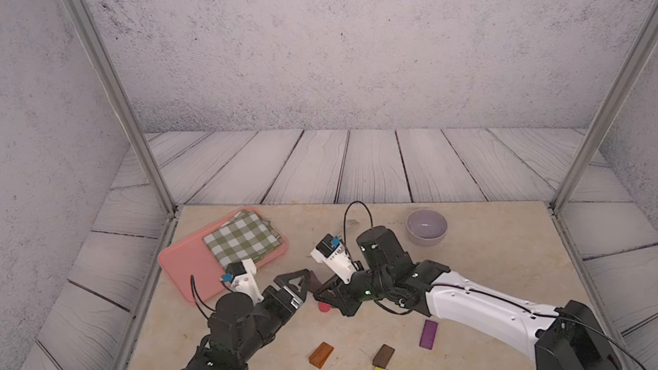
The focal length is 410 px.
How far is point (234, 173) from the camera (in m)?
1.188
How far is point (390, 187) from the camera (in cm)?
123.0
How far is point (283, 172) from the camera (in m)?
1.187
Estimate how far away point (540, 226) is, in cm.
119.6
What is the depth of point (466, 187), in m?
1.231
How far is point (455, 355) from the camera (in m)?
0.931
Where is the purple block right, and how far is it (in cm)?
(430, 329), 95.9 cm
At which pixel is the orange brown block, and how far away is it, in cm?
(319, 358), 91.1 cm
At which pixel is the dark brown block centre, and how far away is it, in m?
(384, 353), 0.929 m
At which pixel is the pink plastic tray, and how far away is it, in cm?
(191, 263), 113.5 cm
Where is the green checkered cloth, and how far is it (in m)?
(246, 234), 1.156 m
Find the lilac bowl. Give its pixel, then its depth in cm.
(427, 228), 113.7 cm
